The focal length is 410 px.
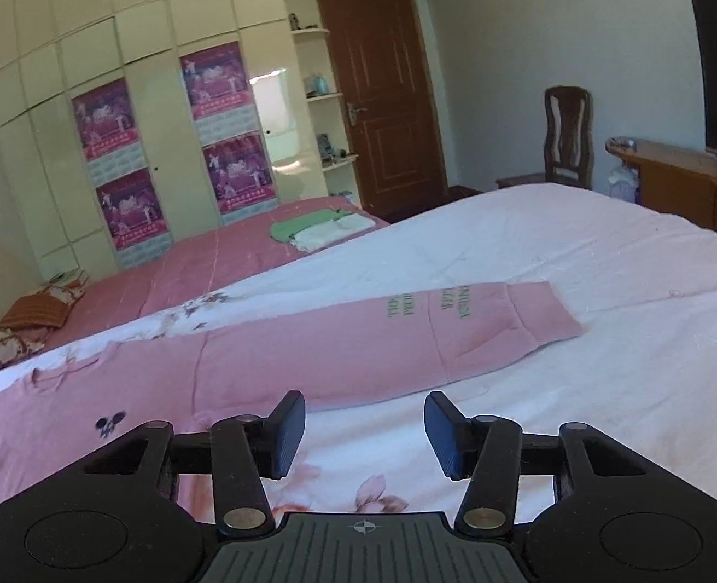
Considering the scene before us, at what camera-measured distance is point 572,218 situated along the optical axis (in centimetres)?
50.5

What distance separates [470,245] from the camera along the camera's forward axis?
1.671ft

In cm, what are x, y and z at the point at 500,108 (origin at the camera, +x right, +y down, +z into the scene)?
(96.3, -126.0, 247.3)

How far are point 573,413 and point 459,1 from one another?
301.6 centimetres

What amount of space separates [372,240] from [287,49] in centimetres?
216.4

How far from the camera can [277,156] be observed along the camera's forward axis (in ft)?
7.913

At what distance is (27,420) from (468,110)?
10.401 ft

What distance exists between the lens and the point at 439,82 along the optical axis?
2.961 m

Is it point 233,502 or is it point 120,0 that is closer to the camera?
point 233,502

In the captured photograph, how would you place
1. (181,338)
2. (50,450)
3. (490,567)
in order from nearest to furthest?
(490,567) → (50,450) → (181,338)

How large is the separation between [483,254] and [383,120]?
279.1cm

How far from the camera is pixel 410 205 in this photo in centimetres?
327.3

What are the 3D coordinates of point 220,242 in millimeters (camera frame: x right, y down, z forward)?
(-615, -222, 1743)

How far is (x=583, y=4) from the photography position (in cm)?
142.8

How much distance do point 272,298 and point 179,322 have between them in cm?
13.2

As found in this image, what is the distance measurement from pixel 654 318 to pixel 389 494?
28.4cm

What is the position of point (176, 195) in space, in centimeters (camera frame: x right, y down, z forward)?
(-111.0, -59.1, 226.8)

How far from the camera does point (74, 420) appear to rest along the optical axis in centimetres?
34.7

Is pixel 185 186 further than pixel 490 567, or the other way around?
pixel 185 186

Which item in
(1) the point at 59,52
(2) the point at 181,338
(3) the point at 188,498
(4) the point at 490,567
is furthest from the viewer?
(1) the point at 59,52

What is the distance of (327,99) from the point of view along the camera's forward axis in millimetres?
2651

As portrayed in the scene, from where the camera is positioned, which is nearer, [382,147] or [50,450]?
[50,450]

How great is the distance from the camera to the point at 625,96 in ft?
4.934
